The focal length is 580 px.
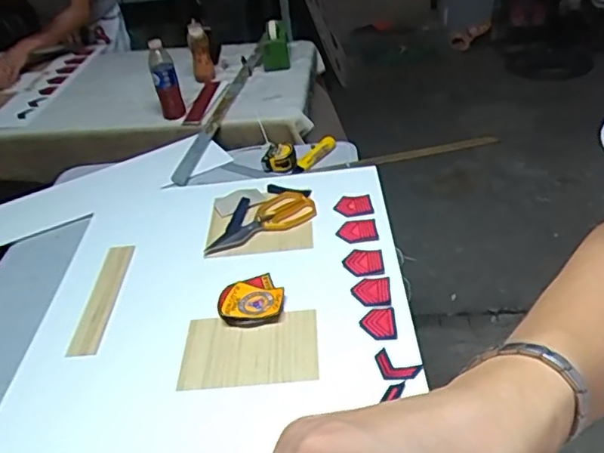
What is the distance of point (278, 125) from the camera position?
145.5 cm

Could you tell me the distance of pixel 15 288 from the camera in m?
1.042

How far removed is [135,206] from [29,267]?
0.797 feet

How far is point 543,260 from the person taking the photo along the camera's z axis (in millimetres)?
1964

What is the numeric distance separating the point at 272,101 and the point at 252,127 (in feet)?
0.292

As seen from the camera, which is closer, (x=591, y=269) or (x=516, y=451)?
(x=516, y=451)

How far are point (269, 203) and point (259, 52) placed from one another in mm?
880

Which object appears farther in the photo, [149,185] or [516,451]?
[149,185]

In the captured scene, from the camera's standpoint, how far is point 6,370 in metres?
0.879

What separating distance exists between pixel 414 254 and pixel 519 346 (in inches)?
70.21

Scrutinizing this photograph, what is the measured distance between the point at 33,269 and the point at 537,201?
180.0cm

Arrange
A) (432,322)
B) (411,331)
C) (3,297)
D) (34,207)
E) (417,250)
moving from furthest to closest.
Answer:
(417,250) → (432,322) → (34,207) → (3,297) → (411,331)

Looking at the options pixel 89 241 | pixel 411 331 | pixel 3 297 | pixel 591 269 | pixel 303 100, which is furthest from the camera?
pixel 303 100

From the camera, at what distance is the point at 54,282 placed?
107.7cm

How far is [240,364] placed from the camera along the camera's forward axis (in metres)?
0.818

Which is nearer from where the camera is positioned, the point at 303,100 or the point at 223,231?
the point at 223,231

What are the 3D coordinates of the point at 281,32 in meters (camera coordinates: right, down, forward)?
(-0.062, -0.599, 1.800)

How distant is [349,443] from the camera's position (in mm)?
193

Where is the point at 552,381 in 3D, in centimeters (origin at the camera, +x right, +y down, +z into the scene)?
(10.4, 6.5, 24.2)

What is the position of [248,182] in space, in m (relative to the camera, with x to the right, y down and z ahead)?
(-0.109, -0.091, 1.192)

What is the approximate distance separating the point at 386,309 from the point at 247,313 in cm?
20.9

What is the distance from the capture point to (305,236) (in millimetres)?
1095

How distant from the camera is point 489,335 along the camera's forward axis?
5.568 ft
